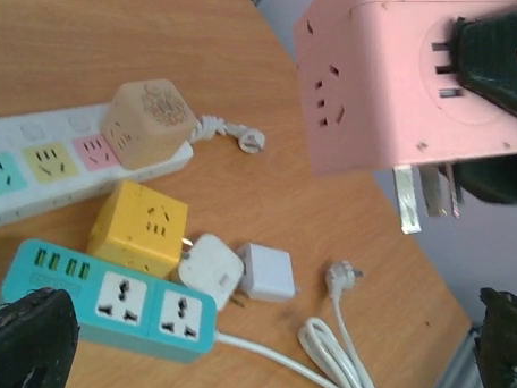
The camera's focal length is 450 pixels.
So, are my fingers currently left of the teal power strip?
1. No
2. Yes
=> 1
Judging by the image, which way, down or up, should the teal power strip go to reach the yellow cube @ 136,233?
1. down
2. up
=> 2
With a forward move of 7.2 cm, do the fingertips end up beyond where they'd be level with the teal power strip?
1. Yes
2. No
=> 2
